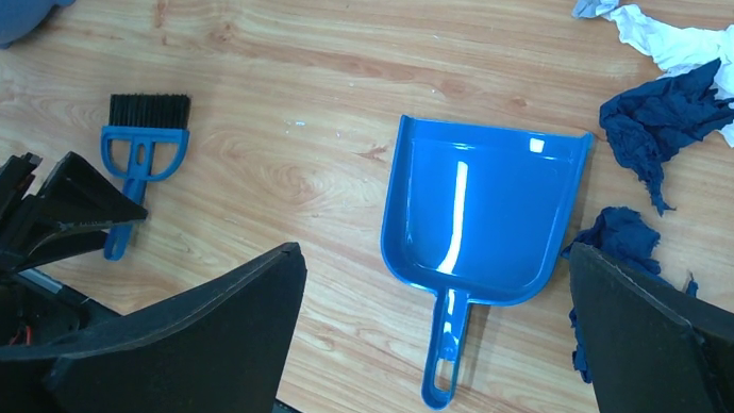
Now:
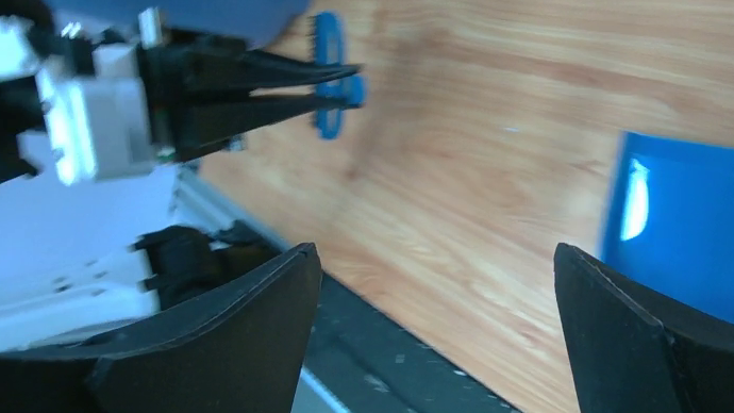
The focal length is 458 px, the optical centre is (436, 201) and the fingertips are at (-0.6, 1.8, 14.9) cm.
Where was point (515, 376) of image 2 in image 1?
[313, 385]
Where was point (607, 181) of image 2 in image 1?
[390, 167]
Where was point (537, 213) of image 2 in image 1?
[328, 206]
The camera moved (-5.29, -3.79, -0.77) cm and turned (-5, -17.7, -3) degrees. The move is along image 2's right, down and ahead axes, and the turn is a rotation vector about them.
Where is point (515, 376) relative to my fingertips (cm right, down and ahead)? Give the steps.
Same point in image 1: (313, 385)
Lens distortion: small
Without the rotation = (313, 385) rotated by (5, 17.7, 3) degrees = (451, 332)
Disparity in x = 451 - 515 = -64 px
Pixels from centre = 451 - 436 = 15 px
Depth = (focal length * move right - pixels from centre * move ahead) / disparity = (458 * (-5.29) - 15 * (-0.77)) / (-64) = (-2422.82 - (-11.55)) / (-64) = -2411.27 / (-64) = 37.7 cm
Right of the camera = (x - centre x) * depth / focal length = (515 - 436) * 37.7 / 458 = 6.5 cm
Down from the camera = (y - centre y) * depth / focal length = (376 - 201) * 37.7 / 458 = 14.4 cm
Offset = (right, down, depth) - fingertips = (6.5, 14.4, 37.7) - (-0.6, 1.8, 14.9) = (7.1, 12.6, 22.8) cm
Between the fingers? no
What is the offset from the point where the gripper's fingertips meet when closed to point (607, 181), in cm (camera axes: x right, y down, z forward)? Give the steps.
Same point in image 1: (390, 167)
Lens distortion: small
Without the rotation = (390, 167) rotated by (5, 17.7, 3) degrees = (536, 127)
Disparity in x = 536 - 607 = -71 px
Pixels from centre = 536 - 436 = 100 px
Depth = (focal length * move right - pixels from centre * move ahead) / disparity = (458 * (-5.29) - 100 * (-0.77)) / (-71) = (-2422.82 - (-77)) / (-71) = -2345.82 / (-71) = 33.0 cm
Right of the camera = (x - centre x) * depth / focal length = (607 - 436) * 33.0 / 458 = 12.3 cm
Down from the camera = (y - centre y) * depth / focal length = (181 - 201) * 33.0 / 458 = -1.4 cm
Offset = (right, down, depth) - fingertips = (12.3, -1.4, 33.0) - (-0.6, 1.8, 14.9) = (12.9, -3.2, 18.1) cm
Between the fingers? no
